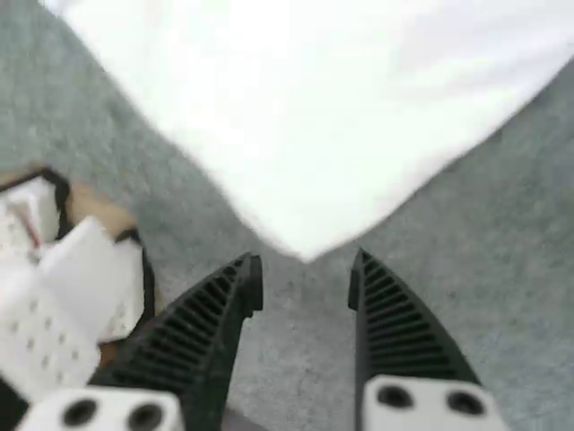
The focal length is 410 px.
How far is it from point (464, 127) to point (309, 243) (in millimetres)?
93

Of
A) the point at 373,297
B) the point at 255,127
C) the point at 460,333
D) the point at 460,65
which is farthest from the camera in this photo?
the point at 460,333

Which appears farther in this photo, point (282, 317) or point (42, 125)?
point (282, 317)

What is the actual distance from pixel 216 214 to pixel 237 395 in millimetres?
143

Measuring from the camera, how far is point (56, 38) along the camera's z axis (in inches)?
7.12

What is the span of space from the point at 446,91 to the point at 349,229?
7.9 cm

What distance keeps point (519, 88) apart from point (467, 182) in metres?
0.05

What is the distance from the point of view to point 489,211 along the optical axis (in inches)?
7.84

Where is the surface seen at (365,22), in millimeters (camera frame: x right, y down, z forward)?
(34, -76, 165)

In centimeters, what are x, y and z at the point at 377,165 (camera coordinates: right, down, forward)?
(4.5, -2.1, 19.3)

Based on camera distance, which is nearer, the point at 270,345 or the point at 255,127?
the point at 255,127

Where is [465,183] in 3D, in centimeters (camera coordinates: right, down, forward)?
(8.7, -1.3, 19.4)

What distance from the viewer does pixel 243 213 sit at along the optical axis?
0.21m

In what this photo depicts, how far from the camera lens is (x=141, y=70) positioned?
183mm

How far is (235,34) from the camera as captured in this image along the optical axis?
0.17 metres

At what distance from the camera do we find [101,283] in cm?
20.0

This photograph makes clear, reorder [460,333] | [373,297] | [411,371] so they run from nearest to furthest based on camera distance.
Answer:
[411,371] < [373,297] < [460,333]

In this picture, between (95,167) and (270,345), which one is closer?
(95,167)

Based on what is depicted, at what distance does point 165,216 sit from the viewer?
21.7 cm

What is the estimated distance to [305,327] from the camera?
0.25 meters

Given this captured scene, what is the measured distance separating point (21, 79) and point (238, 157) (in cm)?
10.7

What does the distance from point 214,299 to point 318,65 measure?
4.44 inches

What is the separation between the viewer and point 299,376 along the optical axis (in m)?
0.27
